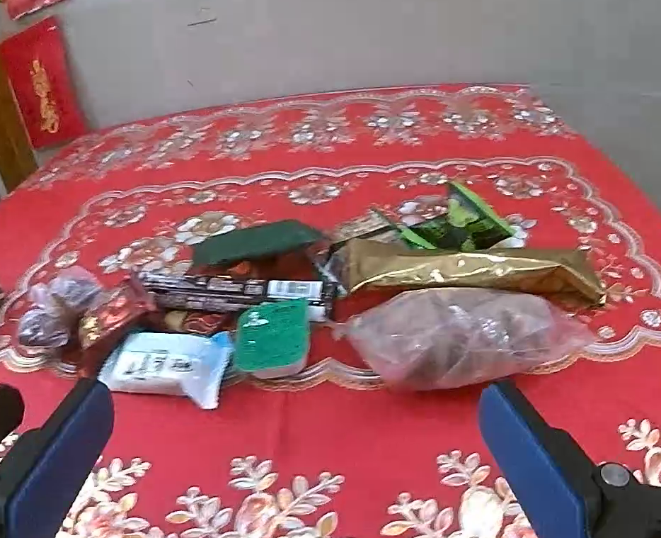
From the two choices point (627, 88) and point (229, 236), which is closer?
point (229, 236)

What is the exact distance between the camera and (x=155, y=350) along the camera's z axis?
0.242 m

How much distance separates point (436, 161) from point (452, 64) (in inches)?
13.13

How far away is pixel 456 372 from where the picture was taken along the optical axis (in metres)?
0.204

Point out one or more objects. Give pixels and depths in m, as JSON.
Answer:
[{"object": "white packet", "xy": [166, 361], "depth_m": 0.234}]

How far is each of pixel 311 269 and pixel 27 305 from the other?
257mm

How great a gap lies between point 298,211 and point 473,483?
279mm

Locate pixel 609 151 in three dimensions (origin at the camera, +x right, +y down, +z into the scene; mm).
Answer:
(569, -228, 726)

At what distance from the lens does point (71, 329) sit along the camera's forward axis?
0.261 metres

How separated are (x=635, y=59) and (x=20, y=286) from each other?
3.335ft

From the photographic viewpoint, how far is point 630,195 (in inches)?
14.06

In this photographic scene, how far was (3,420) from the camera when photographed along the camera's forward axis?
0.122m

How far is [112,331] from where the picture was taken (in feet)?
0.815

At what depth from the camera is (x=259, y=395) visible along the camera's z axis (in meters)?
0.238

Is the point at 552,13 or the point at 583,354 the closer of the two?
the point at 583,354

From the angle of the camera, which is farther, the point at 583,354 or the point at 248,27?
the point at 248,27

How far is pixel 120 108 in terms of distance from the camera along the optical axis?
72.0 cm

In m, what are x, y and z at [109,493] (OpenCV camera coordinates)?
(-0.114, 0.121, 0.187)
